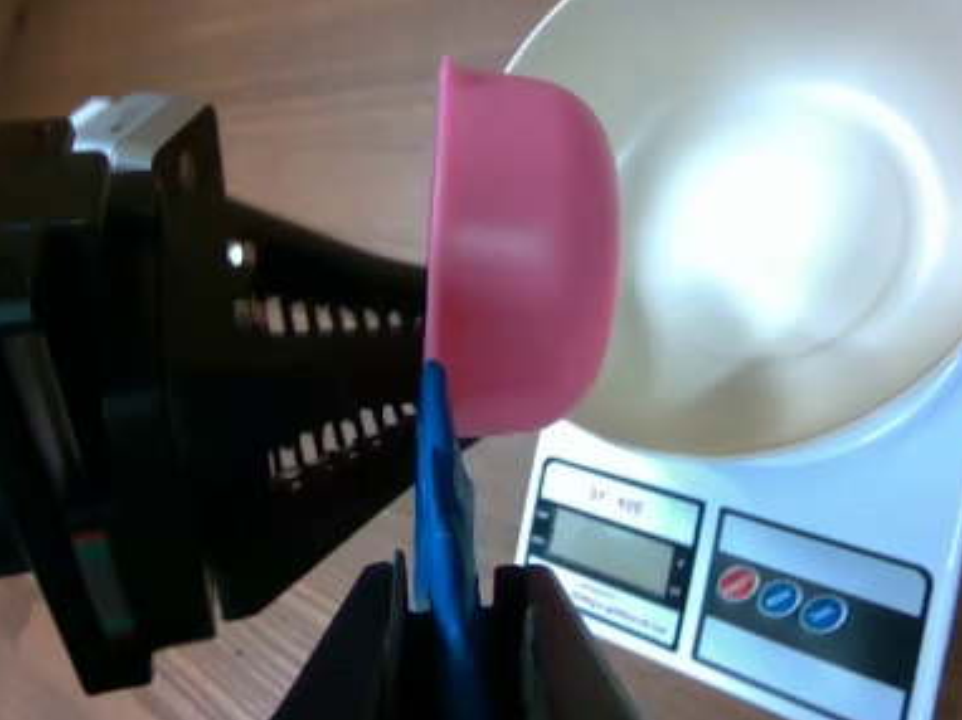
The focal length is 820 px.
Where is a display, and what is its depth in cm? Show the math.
Position in the image: (610, 550)
Endpoints: (552, 531), (669, 572)
Apparent size = sqrt((669 - 552)^2 + (572 - 531)^2) = 124 px
Real size: about 4.8 cm
Distance = focal length * real size / apparent size = 820 * 4.8 / 124 = 31.7 cm
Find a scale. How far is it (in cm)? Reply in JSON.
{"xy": [761, 570], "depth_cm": 27.9}
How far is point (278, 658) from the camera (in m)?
0.422
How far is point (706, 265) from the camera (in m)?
0.293
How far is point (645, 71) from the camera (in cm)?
29.7
